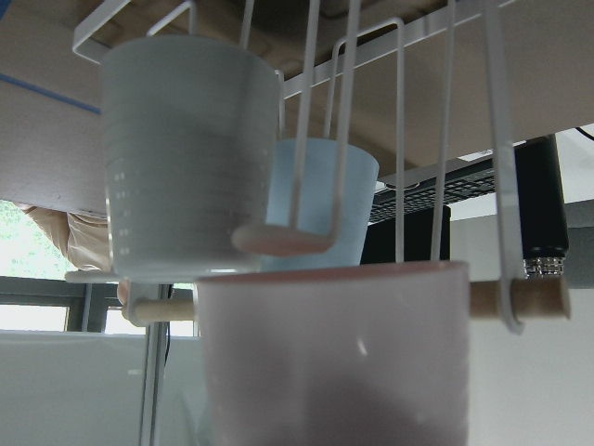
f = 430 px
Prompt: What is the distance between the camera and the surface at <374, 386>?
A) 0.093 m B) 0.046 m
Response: A)

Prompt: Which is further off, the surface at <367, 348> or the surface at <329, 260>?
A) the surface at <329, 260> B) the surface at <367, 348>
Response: A)

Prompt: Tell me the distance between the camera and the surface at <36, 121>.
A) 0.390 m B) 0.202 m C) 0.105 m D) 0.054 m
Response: A)

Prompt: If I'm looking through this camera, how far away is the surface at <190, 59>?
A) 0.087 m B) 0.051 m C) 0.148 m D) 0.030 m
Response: C)

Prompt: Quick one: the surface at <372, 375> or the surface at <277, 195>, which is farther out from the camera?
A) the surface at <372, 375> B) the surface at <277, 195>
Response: B)

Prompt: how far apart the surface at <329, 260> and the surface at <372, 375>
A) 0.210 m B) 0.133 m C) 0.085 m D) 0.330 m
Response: B)

